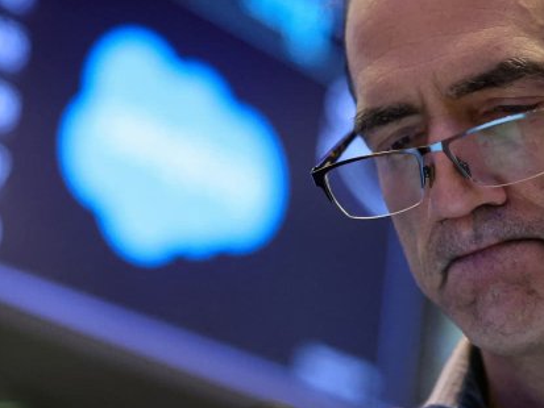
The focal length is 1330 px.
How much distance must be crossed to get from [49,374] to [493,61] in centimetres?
217

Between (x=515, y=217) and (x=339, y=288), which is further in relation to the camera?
(x=339, y=288)

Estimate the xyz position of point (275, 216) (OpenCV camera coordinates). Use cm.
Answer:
(1, 3, 321)

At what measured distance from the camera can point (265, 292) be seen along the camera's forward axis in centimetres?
314

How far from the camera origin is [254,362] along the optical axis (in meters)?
3.08

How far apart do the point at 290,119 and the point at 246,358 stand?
0.62 metres

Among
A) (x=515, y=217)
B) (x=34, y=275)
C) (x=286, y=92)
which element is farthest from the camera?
(x=286, y=92)

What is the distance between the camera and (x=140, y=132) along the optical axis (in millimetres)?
2992

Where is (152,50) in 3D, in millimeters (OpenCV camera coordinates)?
(-273, -349, 3025)

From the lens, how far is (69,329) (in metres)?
2.79

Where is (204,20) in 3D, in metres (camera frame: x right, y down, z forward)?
(-0.16, -0.43, 3.13)

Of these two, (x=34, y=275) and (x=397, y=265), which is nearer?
(x=34, y=275)

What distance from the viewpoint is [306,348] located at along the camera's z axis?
10.5 feet

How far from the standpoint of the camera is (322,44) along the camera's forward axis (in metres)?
3.42

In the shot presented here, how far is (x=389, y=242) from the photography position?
3.49 meters

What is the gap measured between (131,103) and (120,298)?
1.46 ft

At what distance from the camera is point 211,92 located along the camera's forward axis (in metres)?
3.11

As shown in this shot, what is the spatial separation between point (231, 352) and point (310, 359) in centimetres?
24

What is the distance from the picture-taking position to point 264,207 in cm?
318

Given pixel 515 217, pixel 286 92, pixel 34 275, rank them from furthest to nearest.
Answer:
1. pixel 286 92
2. pixel 34 275
3. pixel 515 217

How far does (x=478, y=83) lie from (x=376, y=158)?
14 centimetres

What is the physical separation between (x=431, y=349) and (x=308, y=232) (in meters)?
0.51
